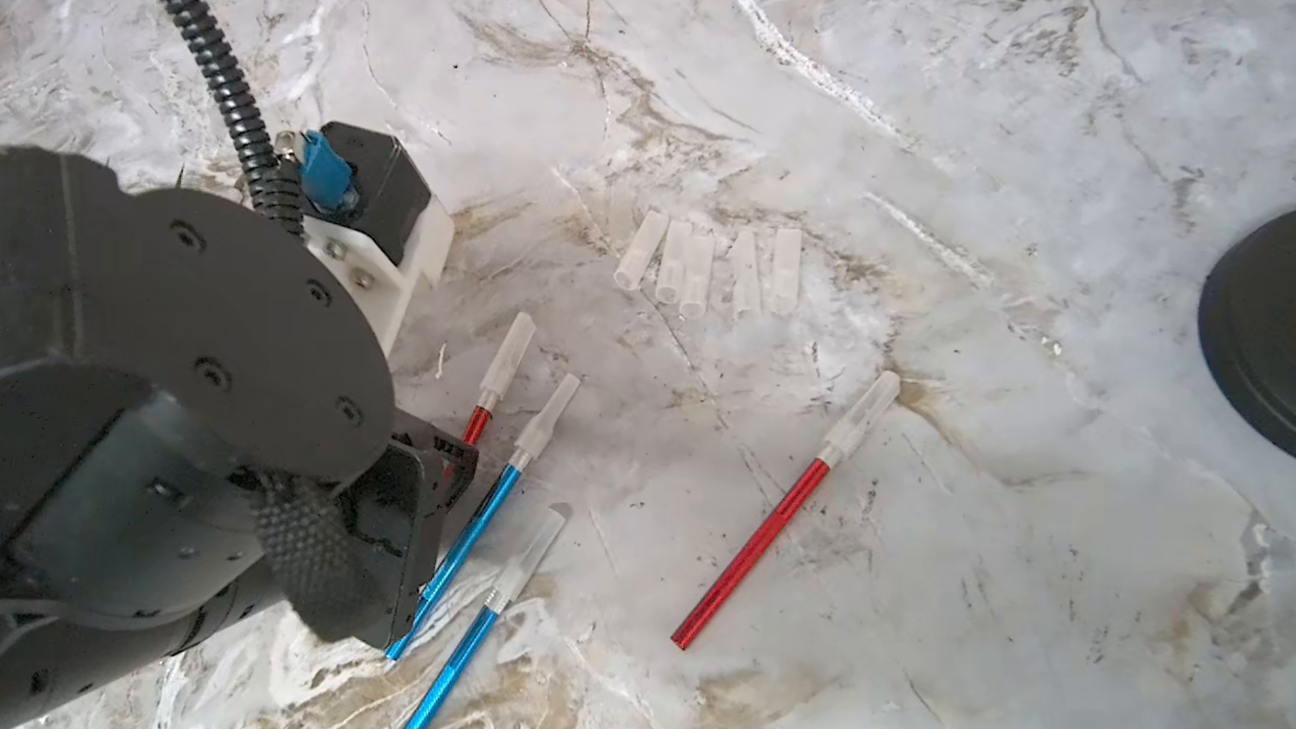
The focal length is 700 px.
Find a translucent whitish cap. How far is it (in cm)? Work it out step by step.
Location: (509, 355)
Edges: (483, 407), (529, 315)
Size in pixels = √((529 − 483)² + (407 − 315)²) = 103 px
Actual size ≈ 4.9 cm
Depth = focal length × actual size ÷ size in pixels = 700 × 4.9 ÷ 103 = 33.3 cm
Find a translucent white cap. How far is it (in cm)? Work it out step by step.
Location: (879, 399)
Edges: (823, 461), (898, 377)
Size in pixels = √((898 − 823)² + (461 − 377)²) = 113 px
Actual size ≈ 4.6 cm
Depth = focal length × actual size ÷ size in pixels = 700 × 4.6 ÷ 113 = 28.5 cm
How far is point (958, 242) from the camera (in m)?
0.324
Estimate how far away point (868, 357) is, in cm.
31.4
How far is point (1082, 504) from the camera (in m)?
0.279
